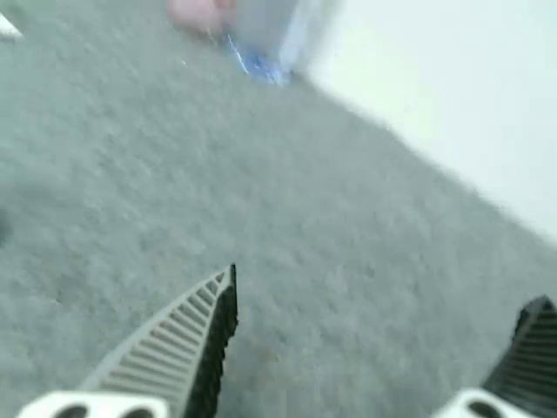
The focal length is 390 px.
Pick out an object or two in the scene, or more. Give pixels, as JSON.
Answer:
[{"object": "clear plastic bottle", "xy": [262, 35]}]

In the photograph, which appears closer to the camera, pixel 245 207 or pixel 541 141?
pixel 245 207

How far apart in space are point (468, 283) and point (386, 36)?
0.234 m

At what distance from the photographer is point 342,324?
0.709 feet

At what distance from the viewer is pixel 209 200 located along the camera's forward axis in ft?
0.795

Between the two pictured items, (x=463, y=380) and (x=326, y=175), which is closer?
(x=463, y=380)

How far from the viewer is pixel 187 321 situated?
0.098 metres

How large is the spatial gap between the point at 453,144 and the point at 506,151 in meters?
0.048

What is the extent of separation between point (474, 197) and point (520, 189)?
0.147 ft

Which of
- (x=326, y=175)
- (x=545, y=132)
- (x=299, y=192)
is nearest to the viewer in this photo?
(x=299, y=192)

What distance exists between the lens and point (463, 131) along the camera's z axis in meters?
0.386

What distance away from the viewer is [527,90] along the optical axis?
1.136 feet

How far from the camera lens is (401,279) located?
10.38 inches

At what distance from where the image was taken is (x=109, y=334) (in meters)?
0.166

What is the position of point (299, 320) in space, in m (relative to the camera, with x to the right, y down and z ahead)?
(0.012, 0.058, 0.207)

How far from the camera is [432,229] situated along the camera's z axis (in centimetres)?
32.0

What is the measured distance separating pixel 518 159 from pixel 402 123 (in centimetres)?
11.4

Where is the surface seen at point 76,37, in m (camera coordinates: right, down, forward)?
(-0.159, -0.137, 0.312)
